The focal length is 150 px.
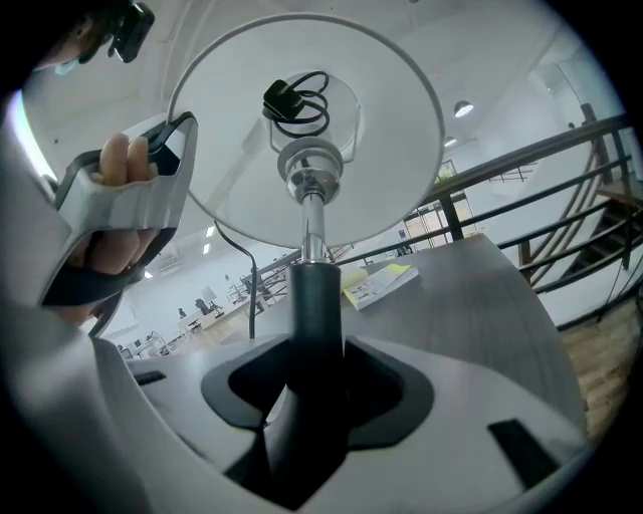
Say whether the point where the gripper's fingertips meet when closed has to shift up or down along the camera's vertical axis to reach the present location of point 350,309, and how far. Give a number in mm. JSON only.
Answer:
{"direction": "down", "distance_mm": 136}

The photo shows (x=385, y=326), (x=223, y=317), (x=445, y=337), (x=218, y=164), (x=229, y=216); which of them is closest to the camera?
(x=218, y=164)

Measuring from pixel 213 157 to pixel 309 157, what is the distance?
0.318ft

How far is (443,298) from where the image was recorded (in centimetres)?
31.5

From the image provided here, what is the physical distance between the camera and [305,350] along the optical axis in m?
0.081

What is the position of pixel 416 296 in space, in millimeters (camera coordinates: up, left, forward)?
(-117, -271, 386)

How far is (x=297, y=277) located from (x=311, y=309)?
2.0 centimetres

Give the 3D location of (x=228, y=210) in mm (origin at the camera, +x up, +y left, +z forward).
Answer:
(47, 95, 137)

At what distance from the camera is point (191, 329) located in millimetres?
4137

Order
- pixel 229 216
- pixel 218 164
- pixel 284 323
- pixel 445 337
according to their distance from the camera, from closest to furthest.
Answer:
1. pixel 218 164
2. pixel 229 216
3. pixel 445 337
4. pixel 284 323

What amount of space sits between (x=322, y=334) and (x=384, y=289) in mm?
461

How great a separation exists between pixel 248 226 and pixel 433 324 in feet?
1.258

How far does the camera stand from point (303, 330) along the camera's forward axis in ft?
0.275

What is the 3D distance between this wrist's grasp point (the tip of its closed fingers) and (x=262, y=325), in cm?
74.4

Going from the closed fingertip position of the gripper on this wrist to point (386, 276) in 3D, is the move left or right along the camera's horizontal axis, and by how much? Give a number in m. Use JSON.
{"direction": "right", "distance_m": 0.262}

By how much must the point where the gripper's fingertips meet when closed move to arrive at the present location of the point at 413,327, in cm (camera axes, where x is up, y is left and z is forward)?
(-10.9, -21.4, 18.6)

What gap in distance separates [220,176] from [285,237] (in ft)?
0.295

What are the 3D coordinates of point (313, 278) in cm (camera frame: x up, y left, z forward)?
(-1.3, 0.4, 8.6)

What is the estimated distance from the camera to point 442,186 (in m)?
0.562

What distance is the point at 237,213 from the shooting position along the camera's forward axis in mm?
140

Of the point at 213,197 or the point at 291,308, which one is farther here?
the point at 213,197

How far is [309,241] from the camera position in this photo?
0.305ft

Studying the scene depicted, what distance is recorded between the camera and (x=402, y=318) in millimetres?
339

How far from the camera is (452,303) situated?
0.926 ft

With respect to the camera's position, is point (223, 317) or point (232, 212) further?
point (223, 317)

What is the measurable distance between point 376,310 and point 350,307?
114 millimetres

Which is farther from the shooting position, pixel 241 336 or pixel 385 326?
pixel 241 336
